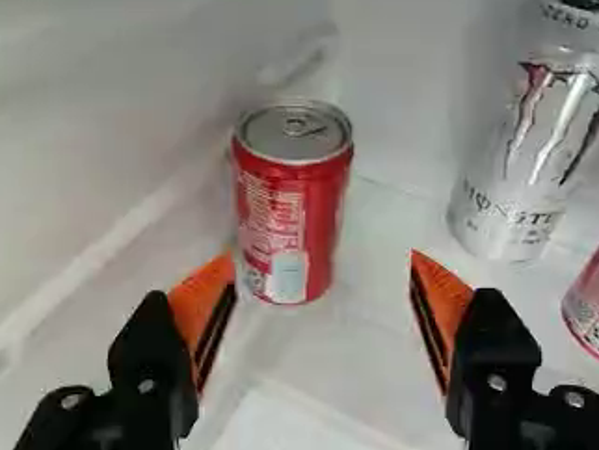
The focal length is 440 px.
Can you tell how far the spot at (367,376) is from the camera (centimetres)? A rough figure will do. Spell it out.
Thirty-nine centimetres

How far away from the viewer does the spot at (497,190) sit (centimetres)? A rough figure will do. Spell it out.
Twenty-four centimetres

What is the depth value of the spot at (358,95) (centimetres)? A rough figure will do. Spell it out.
Thirty-two centimetres

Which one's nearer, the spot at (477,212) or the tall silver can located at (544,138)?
The tall silver can located at (544,138)

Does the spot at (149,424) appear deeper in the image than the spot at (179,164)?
No

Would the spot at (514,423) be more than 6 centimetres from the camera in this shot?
Yes

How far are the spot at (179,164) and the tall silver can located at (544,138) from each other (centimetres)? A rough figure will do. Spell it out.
Seventeen centimetres

